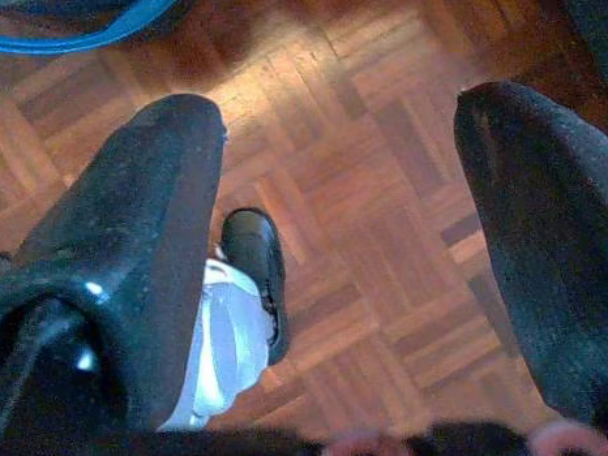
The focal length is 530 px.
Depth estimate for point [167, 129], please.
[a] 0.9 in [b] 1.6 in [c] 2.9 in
[c] 2.9 in

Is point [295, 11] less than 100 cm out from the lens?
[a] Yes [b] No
[a] Yes

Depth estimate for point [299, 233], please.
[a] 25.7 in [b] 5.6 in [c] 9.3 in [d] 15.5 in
[a] 25.7 in

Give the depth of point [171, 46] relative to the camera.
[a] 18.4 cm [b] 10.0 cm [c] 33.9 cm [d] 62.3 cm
[d] 62.3 cm

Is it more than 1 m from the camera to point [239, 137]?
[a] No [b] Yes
[a] No

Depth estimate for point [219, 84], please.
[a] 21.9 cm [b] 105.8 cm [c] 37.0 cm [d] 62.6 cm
[d] 62.6 cm

